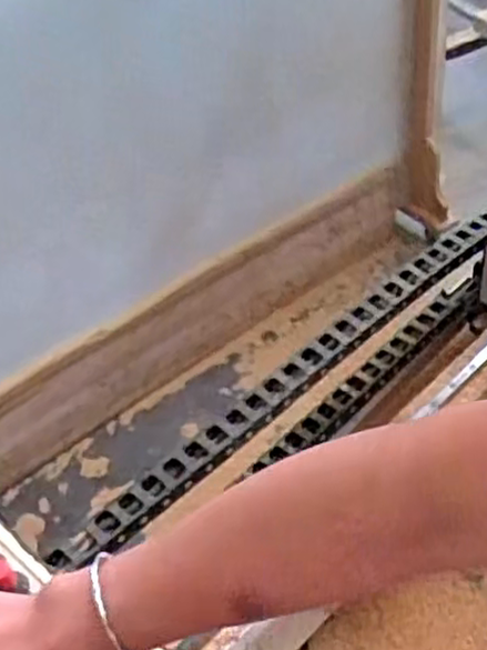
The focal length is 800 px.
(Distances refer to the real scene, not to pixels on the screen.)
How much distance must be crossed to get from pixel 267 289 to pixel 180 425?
0.37 meters

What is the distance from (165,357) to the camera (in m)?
1.76

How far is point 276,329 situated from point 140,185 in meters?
0.49

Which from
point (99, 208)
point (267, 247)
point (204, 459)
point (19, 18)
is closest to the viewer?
point (19, 18)

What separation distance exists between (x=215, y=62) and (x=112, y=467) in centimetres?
83.0

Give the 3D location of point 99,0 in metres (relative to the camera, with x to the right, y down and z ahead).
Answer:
(-0.178, -0.400, 1.106)

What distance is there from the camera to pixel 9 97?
1.24 meters

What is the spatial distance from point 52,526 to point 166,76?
2.875ft

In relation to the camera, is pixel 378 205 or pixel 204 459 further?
pixel 378 205

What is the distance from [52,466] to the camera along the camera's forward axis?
5.423ft

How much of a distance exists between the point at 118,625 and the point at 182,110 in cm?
117.8

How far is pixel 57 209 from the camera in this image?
151.4cm

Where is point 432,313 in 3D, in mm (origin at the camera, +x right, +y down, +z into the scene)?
(397, -19, 1684)

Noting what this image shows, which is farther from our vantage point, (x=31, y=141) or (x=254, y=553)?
(x=31, y=141)

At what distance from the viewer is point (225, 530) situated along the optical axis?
1.212 ft

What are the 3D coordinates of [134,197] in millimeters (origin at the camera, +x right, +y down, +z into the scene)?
(-202, -232, 1597)

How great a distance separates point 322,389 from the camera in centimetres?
158.1

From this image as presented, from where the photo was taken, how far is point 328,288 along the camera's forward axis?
6.447ft

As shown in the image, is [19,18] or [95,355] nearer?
[19,18]

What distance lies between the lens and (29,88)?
123.6cm

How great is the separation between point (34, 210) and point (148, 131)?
9.65 inches

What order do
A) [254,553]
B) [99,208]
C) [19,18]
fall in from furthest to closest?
1. [99,208]
2. [19,18]
3. [254,553]

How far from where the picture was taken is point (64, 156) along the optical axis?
141.8cm
